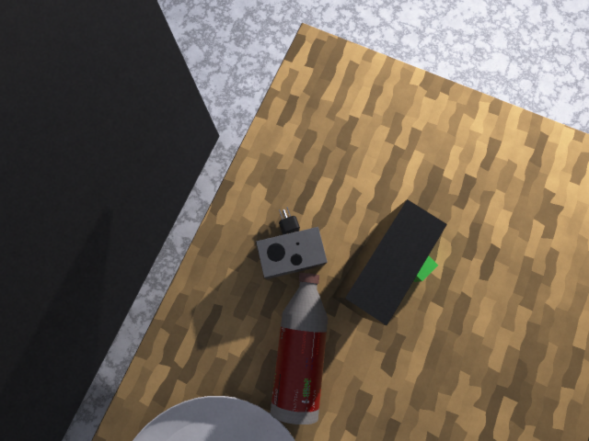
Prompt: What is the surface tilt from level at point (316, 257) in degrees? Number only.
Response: 0

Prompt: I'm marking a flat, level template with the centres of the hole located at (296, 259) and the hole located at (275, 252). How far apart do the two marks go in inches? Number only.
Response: 1.2

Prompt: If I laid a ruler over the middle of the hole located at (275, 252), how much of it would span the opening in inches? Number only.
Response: 1.1

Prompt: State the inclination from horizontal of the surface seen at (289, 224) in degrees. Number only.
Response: 1

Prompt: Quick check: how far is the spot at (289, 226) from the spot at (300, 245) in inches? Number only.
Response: 1.7

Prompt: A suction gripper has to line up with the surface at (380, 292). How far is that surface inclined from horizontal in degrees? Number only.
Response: 0

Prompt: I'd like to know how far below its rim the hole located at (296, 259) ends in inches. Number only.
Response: 0.8

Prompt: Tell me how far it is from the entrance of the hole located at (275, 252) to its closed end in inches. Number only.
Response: 1.1

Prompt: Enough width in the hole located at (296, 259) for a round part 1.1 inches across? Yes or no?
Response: No

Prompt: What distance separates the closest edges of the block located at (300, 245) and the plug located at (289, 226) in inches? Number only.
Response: 0.2

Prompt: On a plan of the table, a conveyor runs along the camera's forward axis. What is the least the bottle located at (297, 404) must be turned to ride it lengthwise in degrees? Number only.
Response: 5

